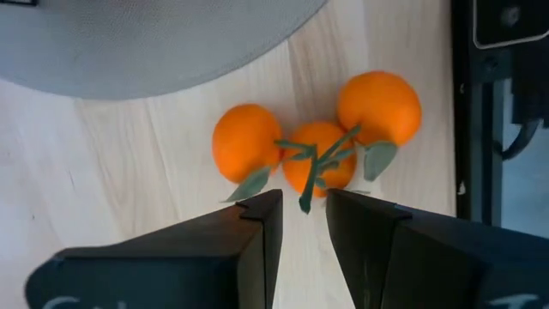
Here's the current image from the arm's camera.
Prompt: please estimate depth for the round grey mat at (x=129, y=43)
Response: 17 cm

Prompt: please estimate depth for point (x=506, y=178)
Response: 18 cm

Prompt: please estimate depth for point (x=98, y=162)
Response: 18 cm

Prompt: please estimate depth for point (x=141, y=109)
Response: 18 cm

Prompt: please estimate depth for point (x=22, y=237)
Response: 19 cm

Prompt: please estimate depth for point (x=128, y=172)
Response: 19 cm

